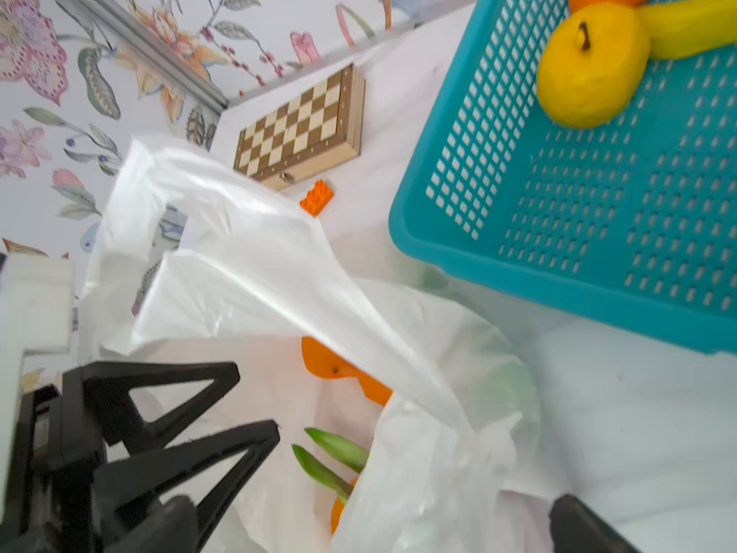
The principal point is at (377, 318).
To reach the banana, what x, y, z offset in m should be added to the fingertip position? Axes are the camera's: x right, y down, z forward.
(0.236, -0.242, 0.169)
